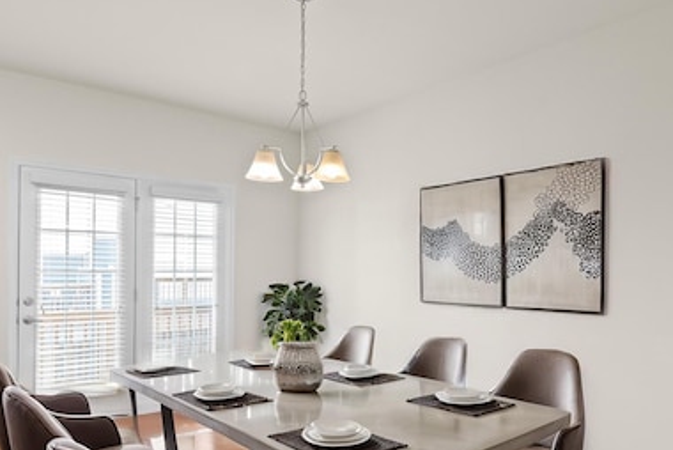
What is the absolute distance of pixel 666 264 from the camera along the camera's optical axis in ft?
8.96

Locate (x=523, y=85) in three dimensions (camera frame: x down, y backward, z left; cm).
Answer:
(-93, -358, -127)

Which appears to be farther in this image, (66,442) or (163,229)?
(163,229)

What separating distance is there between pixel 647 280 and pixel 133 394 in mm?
2877

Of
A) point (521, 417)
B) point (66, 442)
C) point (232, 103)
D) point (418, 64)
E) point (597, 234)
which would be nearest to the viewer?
point (66, 442)

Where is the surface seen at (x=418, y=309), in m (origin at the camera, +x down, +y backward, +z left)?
(0.69, -4.24, -0.68)

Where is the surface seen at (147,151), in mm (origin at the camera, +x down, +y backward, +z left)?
(-609, -4894, 1592)

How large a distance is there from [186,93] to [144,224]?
117 centimetres

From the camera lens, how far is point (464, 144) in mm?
3963

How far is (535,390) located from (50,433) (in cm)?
194

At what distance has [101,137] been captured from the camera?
4.68m

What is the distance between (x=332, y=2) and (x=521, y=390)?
230 centimetres

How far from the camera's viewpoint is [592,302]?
302 cm

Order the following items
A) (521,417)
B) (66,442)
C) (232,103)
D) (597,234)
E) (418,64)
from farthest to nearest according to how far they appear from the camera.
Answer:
(232,103) > (418,64) > (597,234) > (521,417) > (66,442)

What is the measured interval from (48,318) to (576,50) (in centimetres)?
427

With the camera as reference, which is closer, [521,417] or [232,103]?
[521,417]

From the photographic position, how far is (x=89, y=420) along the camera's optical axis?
2356mm

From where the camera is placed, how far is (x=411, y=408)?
1.99 meters

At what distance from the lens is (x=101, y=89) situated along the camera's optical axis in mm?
4689

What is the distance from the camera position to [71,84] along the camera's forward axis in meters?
4.58

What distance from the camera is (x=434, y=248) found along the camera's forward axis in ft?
13.5

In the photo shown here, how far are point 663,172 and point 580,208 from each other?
19.7 inches

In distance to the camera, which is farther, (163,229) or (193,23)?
(163,229)
